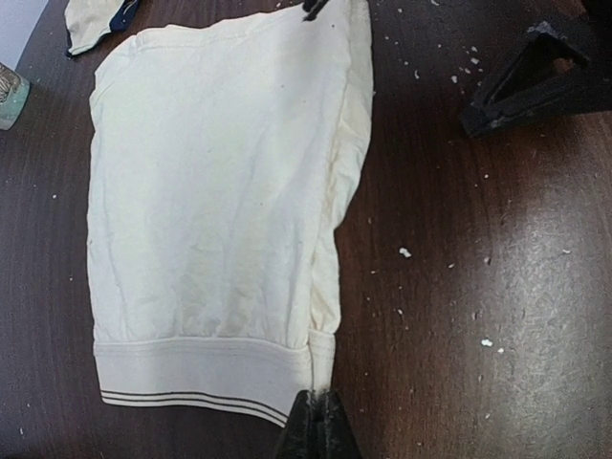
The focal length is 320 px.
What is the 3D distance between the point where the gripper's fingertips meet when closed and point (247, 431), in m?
0.065

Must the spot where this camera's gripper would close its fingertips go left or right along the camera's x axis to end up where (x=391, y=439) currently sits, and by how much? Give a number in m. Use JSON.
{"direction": "right", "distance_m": 0.031}

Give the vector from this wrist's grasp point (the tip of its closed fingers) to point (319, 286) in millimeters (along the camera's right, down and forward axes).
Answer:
(1, -35, 28)

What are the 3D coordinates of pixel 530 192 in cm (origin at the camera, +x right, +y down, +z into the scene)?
(9.1, -2.0, 11.5)

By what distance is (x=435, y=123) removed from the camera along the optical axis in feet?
0.428

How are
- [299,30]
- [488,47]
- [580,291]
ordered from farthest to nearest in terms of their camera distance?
1. [299,30]
2. [488,47]
3. [580,291]

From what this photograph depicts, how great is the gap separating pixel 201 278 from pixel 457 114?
0.139m

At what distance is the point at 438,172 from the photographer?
0.417 feet

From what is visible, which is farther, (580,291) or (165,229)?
(165,229)

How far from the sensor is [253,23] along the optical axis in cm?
16.4

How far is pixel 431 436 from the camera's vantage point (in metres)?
0.111

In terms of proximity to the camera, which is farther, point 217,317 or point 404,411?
point 217,317

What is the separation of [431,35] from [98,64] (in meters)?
0.279

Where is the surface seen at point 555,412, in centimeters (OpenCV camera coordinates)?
(10.2, 7.4, 9.7)

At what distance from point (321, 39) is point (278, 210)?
9.2cm

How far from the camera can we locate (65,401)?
0.569 ft

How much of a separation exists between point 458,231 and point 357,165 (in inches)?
1.97

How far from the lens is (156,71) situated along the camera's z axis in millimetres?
173

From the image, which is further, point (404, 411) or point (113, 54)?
point (113, 54)

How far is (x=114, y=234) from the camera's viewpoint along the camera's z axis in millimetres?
154

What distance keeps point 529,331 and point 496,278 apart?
0.087 feet

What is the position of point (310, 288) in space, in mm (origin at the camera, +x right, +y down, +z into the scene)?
(-2, 18, 119)

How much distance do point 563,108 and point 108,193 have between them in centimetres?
22.3

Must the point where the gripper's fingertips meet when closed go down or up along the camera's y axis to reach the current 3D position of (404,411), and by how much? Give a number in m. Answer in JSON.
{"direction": "down", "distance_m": 0.018}

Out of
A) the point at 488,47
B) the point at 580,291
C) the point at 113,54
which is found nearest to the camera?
the point at 580,291

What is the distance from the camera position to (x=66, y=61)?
0.249 meters

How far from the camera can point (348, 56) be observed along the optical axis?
0.136m
